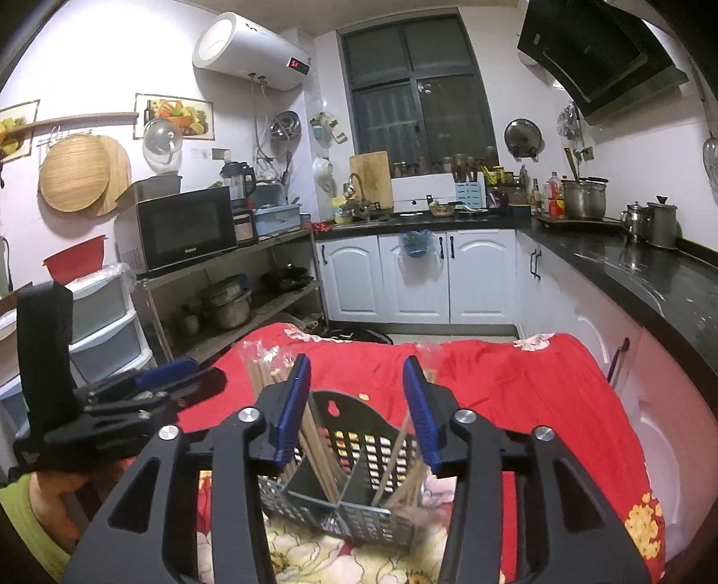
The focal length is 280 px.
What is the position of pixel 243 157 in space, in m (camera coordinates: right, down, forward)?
(-0.778, -0.947, 1.613)

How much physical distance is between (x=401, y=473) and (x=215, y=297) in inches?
45.67

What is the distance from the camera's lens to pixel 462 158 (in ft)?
5.91

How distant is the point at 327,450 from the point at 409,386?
173 millimetres

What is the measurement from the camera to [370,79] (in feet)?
6.21

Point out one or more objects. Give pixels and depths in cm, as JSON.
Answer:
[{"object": "microwave", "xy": [186, 227], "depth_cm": 87.2}]

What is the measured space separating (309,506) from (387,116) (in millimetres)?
2541

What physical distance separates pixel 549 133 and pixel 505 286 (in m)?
1.26

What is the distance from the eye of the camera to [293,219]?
5.480 ft

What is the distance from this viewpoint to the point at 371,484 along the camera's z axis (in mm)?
241

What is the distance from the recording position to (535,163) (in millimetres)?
1535

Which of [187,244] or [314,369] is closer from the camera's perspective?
[314,369]

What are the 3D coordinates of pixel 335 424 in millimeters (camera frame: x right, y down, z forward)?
(-20, 119, 234)

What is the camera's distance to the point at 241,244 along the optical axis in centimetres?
124.1

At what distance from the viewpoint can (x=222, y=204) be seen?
96.3cm

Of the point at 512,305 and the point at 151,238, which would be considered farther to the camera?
the point at 512,305

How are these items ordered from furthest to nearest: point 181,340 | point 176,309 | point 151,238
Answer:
point 176,309
point 181,340
point 151,238

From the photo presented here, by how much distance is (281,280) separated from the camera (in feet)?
5.51
